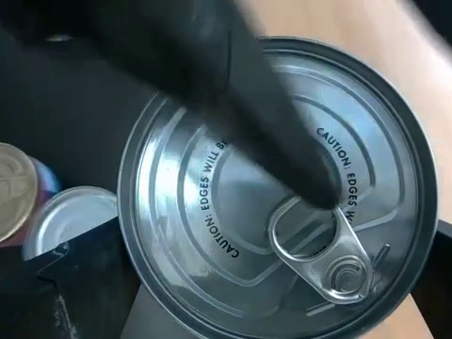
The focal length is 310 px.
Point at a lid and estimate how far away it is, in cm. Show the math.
Position in the image: (201, 201)
Endpoints: (119, 188), (436, 188)
Apparent span = 436 − 119 = 317 px
Real span ≈ 8.7 cm
Depth = focal length × real span ÷ apparent span = 310 × 8.7 ÷ 317 = 8.5 cm
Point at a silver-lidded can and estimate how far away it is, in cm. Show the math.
Position in the image: (80, 208)
Endpoints: (26, 235), (111, 193)
Apparent span = √((111 − 26)² + (235 − 193)²) = 95 px
Real span ≈ 7.3 cm
Depth = focal length × real span ÷ apparent span = 310 × 7.3 ÷ 95 = 23.8 cm
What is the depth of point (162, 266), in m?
0.086
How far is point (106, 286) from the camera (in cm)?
7.6
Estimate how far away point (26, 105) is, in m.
0.314
